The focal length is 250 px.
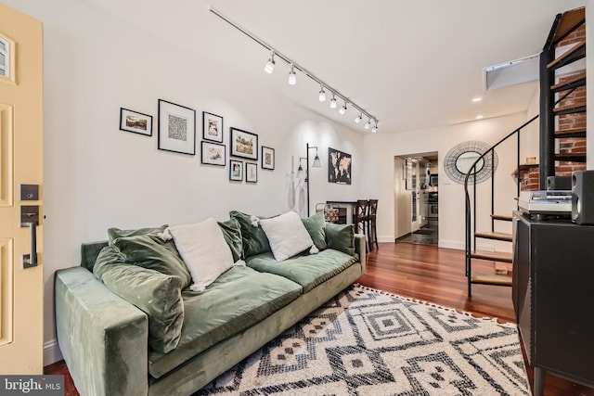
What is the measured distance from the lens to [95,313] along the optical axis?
108 cm

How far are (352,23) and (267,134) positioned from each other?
1589mm

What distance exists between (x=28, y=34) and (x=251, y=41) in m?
1.46

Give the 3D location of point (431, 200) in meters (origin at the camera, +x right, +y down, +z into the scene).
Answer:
(4.87, 0.10, 9.16)

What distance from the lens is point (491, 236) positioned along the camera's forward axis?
273 centimetres

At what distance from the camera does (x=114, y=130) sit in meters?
1.92

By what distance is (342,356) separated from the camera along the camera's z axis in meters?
1.65

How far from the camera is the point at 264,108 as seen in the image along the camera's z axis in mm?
3213

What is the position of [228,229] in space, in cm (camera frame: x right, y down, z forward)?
(-65, 30, 239)

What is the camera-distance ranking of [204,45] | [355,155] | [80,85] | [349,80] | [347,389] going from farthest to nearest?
[355,155] > [349,80] > [204,45] > [80,85] > [347,389]

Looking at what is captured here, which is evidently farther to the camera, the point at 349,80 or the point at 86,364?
the point at 349,80

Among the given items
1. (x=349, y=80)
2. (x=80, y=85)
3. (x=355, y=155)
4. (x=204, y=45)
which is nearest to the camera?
(x=80, y=85)

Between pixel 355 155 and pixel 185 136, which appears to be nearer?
pixel 185 136

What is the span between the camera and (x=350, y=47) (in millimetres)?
2369

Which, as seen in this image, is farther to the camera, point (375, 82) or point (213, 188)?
point (375, 82)

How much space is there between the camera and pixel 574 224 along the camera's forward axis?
1.21 m

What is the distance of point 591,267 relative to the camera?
115cm

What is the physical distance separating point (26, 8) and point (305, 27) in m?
1.82

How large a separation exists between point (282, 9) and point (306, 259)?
2.11 metres

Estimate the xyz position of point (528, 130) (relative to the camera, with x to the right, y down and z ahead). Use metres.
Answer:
(3.59, -1.05, 3.92)

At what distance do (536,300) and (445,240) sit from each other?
165 inches

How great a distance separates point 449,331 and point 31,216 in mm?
2836

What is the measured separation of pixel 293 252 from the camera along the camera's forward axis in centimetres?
256
